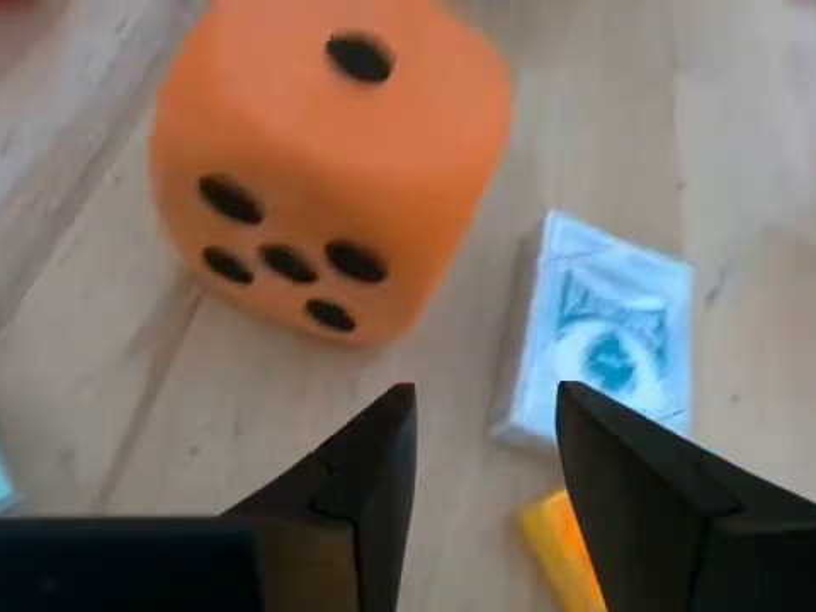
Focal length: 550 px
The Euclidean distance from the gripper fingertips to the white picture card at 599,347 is 0.10 m.
